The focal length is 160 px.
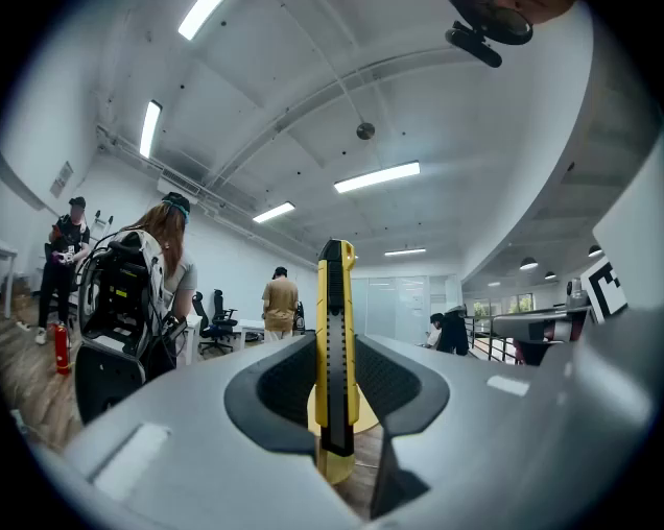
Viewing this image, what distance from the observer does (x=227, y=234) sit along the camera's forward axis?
221.1 cm

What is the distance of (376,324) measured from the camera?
9.470 feet

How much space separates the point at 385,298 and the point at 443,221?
69.07 inches

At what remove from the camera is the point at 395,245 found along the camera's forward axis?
299.2 centimetres

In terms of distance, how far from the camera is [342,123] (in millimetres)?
986

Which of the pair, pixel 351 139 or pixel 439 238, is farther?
pixel 439 238

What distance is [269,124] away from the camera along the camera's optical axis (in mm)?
974

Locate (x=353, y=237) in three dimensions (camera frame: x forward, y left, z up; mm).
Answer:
(2863, -401, 520)

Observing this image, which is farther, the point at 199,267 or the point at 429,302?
the point at 429,302

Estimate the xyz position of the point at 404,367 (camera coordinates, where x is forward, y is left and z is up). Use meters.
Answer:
(0.054, -0.029, -0.042)

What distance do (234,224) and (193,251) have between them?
720 millimetres

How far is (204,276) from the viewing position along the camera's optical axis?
6.216ft

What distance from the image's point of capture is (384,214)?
2107mm

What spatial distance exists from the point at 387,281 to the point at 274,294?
2.492 metres

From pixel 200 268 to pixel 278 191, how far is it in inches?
61.70

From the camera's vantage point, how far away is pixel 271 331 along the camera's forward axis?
3.622 ft

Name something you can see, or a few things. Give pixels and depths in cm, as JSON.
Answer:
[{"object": "yellow utility knife", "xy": [336, 353], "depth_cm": 9.8}]

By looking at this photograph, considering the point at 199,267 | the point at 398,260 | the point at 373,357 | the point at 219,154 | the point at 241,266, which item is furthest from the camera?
the point at 398,260
